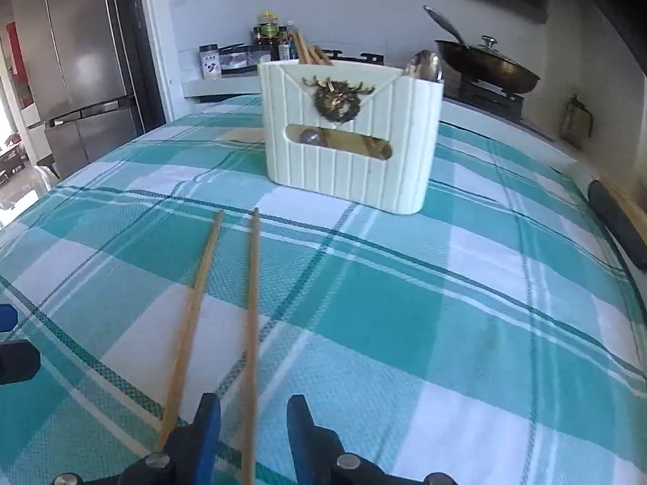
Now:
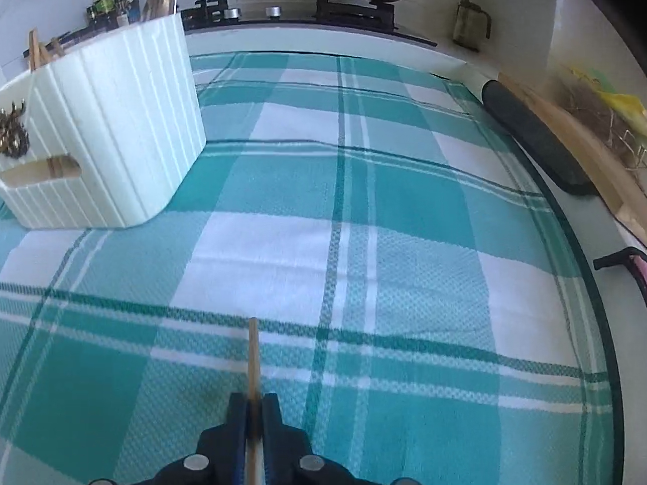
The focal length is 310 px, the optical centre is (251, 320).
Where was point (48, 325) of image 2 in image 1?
[343, 253]
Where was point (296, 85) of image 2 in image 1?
[467, 155]
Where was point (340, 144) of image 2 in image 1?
[510, 208]
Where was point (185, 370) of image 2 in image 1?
[468, 307]
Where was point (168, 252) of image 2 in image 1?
[433, 238]
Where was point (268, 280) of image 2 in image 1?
[498, 273]
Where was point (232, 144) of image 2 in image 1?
[443, 186]
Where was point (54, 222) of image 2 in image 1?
[322, 187]
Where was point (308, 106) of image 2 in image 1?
[482, 175]
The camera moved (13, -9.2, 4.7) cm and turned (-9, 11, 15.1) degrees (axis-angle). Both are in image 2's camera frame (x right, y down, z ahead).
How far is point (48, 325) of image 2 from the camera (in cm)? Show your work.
Same point in image 1: (343, 253)
Lens distortion: too large to triangulate
Estimated depth ≈ 15.8 cm
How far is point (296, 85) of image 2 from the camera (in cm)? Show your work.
Same point in image 1: (467, 155)
Lens distortion: too large to triangulate
Estimated depth ≈ 29.4 cm
